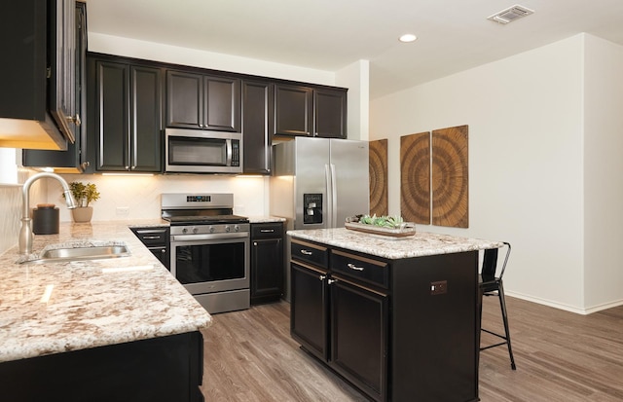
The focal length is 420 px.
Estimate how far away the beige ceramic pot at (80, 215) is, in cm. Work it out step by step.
Opposite edges: (71, 213), (93, 213)
Real size: about 20.6 cm
Apparent size = 93 - 71 = 22 px
Depth = focal length * real size / apparent size = 420 * 20.6 / 22 = 393.3 cm
